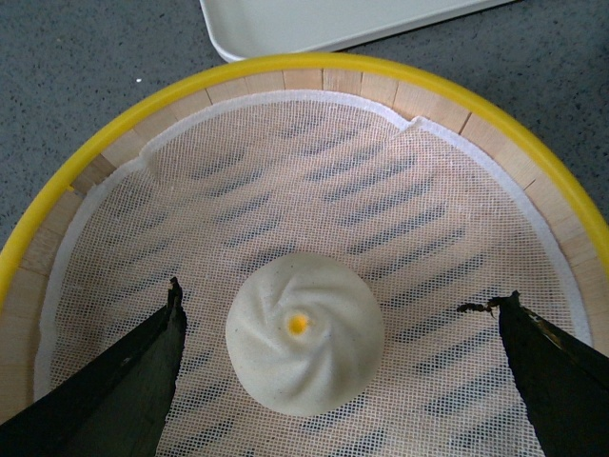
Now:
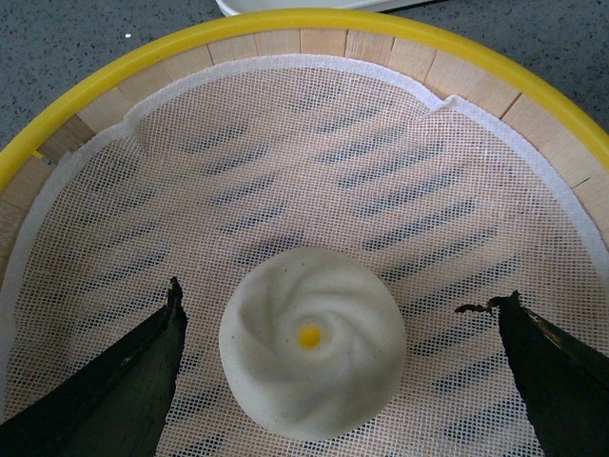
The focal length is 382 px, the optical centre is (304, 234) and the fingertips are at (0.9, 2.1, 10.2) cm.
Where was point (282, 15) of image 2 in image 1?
[266, 61]
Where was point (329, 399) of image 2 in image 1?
[317, 376]
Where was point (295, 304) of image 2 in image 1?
[285, 299]
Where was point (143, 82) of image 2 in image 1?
[154, 123]
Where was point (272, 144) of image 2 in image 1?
[266, 167]
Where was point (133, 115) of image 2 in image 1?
[147, 150]
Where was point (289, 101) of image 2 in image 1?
[279, 129]
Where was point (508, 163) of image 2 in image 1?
[471, 171]
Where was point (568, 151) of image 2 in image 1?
[515, 159]
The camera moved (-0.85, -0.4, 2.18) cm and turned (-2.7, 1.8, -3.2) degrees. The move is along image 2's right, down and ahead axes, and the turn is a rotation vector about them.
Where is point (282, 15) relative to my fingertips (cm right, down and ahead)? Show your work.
In image 1: (266, 61)
Lens distortion: small
With the camera's turn undone = (266, 61) rotated by (2.7, -1.8, 3.2) degrees = (263, 36)
Shift in y = 36 - 15 = 21 px
Pixels from centre = 36 - 234 = -198 px
Depth = (focal length * move down - pixels from centre * move ahead) / shift = (382 * (-0.4) - (-198) * 2.18) / 21 = (-152.8 - (-431.64)) / 21 = 278.84 / 21 = 13.3 cm
Right of the camera = (x - centre x) * depth / focal length = (282 - 304) * 13.3 / 382 = -0.8 cm
Down from the camera = (y - centre y) * depth / focal length = (15 - 234) * 13.3 / 382 = -7.6 cm
From the fingertips = (right, down, depth) - fingertips = (-0.8, -7.6, 13.3) - (0.9, 2.1, 10.2) = (-1.7, -9.7, 3.1) cm
Would the fingertips close on that exact spot? no
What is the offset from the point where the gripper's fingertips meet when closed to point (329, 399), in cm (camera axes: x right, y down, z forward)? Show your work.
In image 1: (317, 376)
Lens distortion: small
With the camera's turn undone = (317, 376) rotated by (2.7, -1.8, 3.2) degrees = (298, 356)
Shift in y = 356 - 399 = -43 px
Pixels from centre = 356 - 234 = 122 px
Depth = (focal length * move down - pixels from centre * move ahead) / shift = (382 * (-0.4) - 122 * 2.18) / (-43) = (-152.8 - 265.96) / (-43) = -418.76 / (-43) = 9.7 cm
Right of the camera = (x - centre x) * depth / focal length = (329 - 304) * 9.7 / 382 = 0.6 cm
Down from the camera = (y - centre y) * depth / focal length = (399 - 234) * 9.7 / 382 = 4.2 cm
From the fingertips = (right, down, depth) - fingertips = (0.6, 4.2, 9.7) - (0.9, 2.1, 10.2) = (-0.3, 2.1, -0.5) cm
Would the fingertips close on that exact spot? maybe
